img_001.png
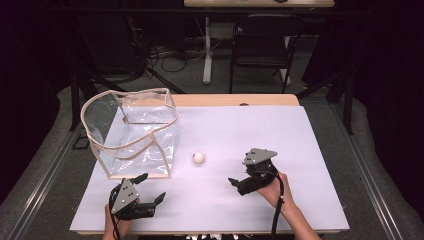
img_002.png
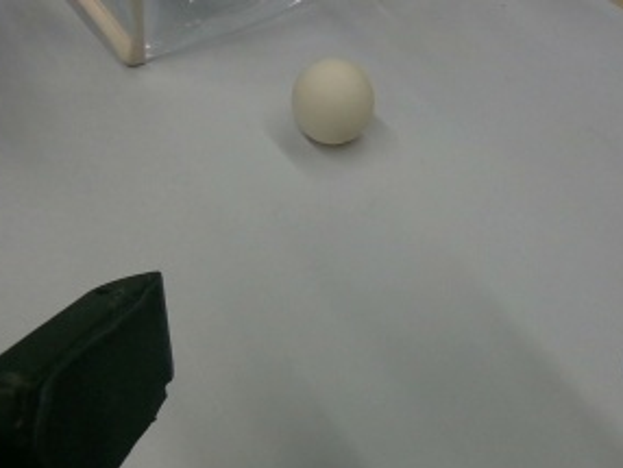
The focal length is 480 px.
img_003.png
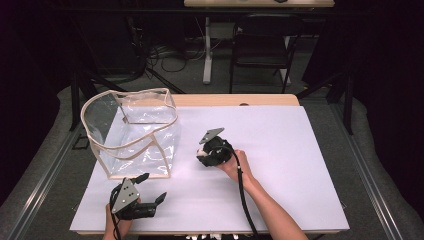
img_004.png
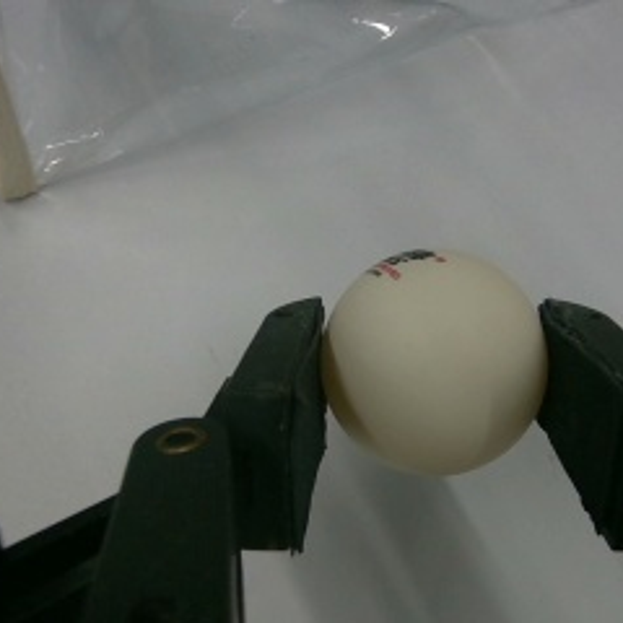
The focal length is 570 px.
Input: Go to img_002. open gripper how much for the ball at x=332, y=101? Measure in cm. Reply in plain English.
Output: Close to 3.8 cm.
